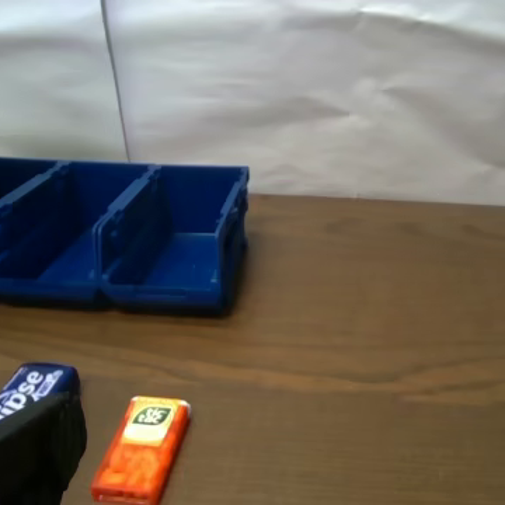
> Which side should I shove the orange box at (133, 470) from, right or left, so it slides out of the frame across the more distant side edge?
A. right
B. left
B.
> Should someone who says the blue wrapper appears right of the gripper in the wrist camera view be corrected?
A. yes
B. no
A.
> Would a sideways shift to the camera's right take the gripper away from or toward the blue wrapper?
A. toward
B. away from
B.
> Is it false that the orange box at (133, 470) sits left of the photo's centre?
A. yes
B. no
B.
